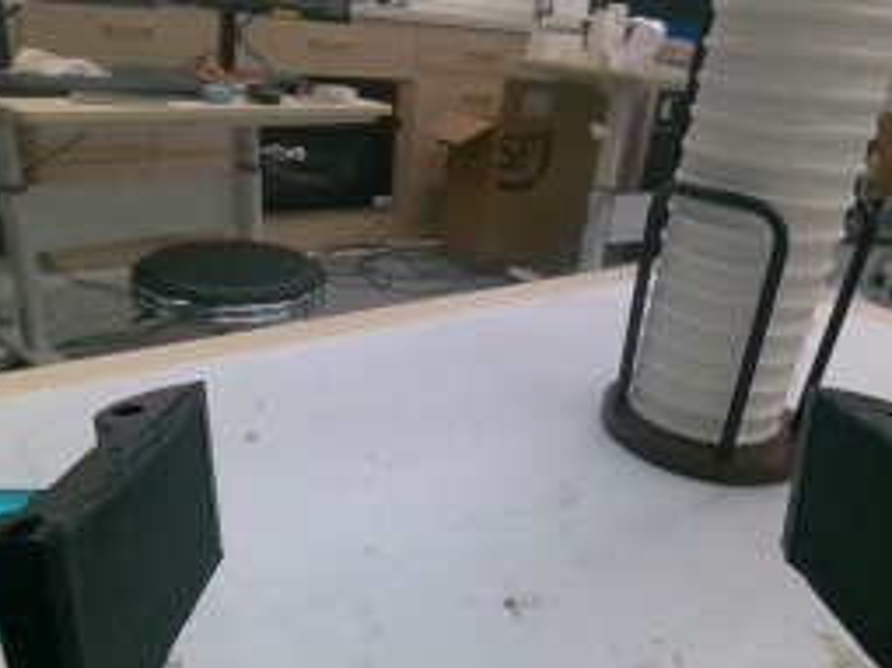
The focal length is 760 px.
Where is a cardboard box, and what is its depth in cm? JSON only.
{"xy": [522, 155], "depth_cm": 258.0}
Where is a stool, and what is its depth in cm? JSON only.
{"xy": [218, 285], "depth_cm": 118.2}
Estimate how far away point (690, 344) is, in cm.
35.4
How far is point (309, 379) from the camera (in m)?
0.420
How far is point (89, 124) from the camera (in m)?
1.229
